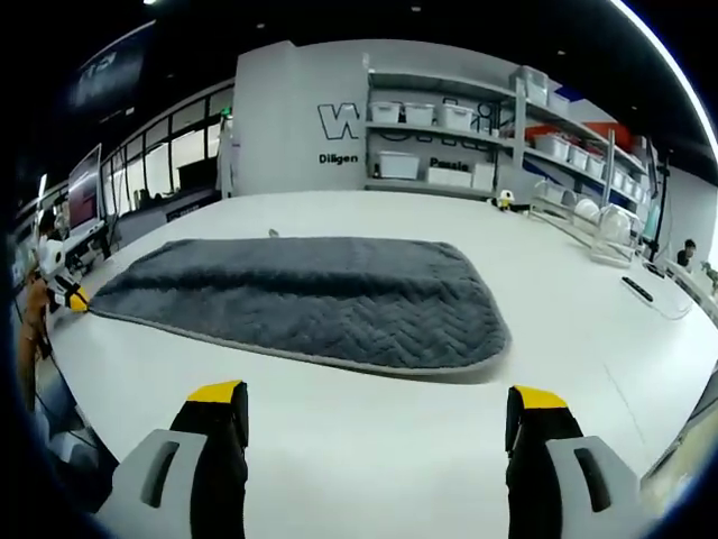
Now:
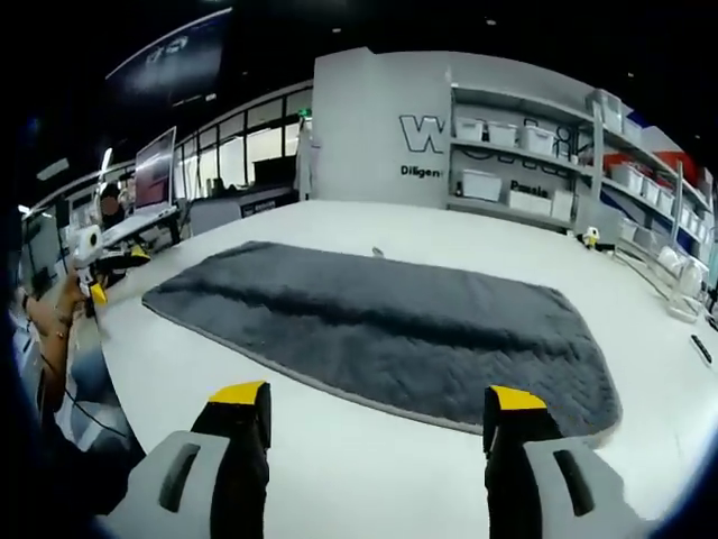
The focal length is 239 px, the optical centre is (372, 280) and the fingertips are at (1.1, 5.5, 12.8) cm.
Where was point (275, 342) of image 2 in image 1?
[179, 313]
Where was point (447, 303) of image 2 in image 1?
[323, 263]
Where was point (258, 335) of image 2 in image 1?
[168, 310]
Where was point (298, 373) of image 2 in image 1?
[192, 331]
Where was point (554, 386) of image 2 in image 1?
[421, 323]
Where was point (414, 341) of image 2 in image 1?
[284, 295]
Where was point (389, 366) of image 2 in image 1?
[259, 316]
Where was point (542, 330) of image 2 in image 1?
[416, 275]
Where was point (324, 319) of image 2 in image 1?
[216, 287]
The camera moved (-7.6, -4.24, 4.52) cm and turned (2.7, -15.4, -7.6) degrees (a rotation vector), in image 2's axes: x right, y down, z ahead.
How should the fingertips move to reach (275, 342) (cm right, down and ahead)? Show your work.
Same point in image 1: (179, 313)
Lens distortion: too large to triangulate
Estimated depth ≈ 23.5 cm
Right of the camera ≈ -10.4 cm
Down from the camera ≈ 6.7 cm
From the fingertips = (right, down, depth) − fingertips = (-10.4, 6.7, 23.5) − (1.1, 5.5, 12.8) = (-11.5, 1.2, 10.7) cm
Between the fingers? no
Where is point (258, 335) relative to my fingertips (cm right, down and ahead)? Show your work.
Same point in image 1: (168, 310)
Lens distortion: too large to triangulate
Estimated depth ≈ 24.5 cm
Right of the camera ≈ -13.0 cm
Down from the camera ≈ 6.2 cm
From the fingertips = (right, down, depth) − fingertips = (-13.0, 6.2, 24.5) − (1.1, 5.5, 12.8) = (-14.1, 0.7, 11.7) cm
Between the fingers? no
